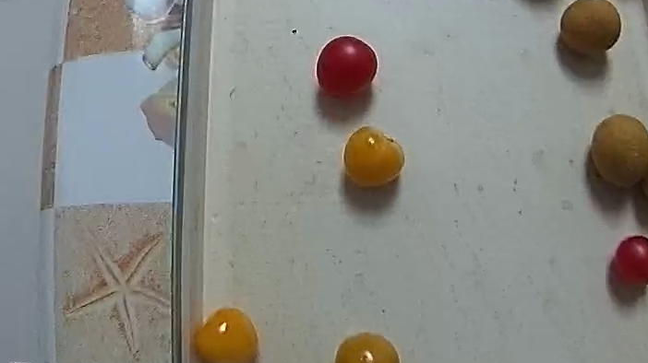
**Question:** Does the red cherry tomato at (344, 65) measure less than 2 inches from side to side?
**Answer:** yes

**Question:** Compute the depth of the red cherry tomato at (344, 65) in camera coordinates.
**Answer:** 8.2 inches

